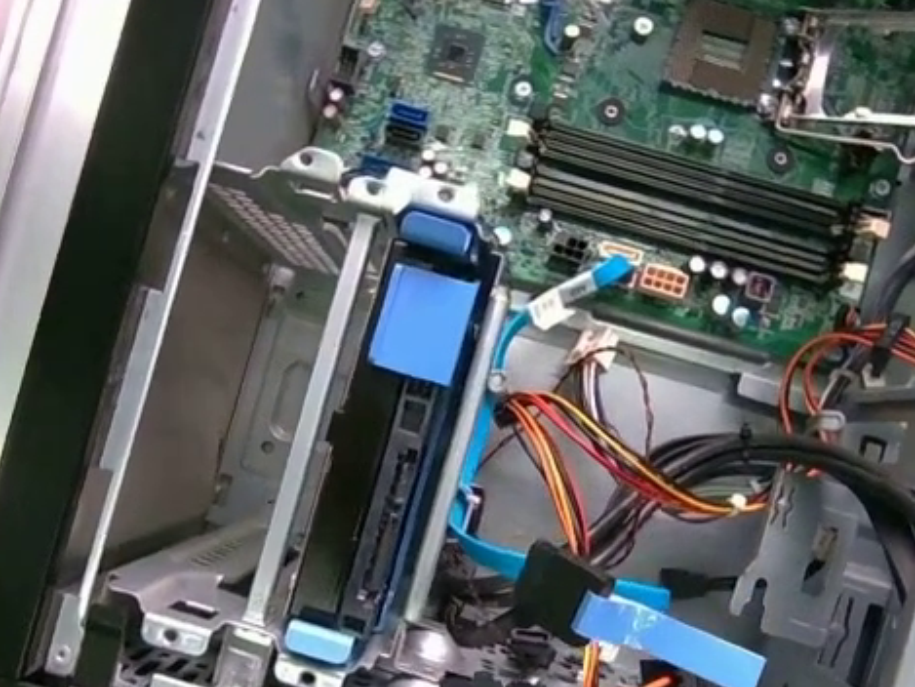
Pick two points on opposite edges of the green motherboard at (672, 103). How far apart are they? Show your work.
Actual size ≈ 23.8 cm
Edge pixels: (351, 23), (893, 158)
Apparent size = √((893 - 351)² + (158 - 23)²) = 559 px
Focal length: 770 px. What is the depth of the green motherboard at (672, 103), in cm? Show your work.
Depth = focal length · actual size / apparent size = 770 · 23.8 / 559 = 32.8 cm
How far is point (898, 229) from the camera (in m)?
0.333
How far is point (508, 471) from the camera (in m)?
0.343
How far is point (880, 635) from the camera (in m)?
0.321
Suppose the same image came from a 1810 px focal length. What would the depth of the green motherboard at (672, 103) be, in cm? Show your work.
Depth = focal length · actual size / apparent size = 1810 · 23.8 / 559 = 77.1 cm
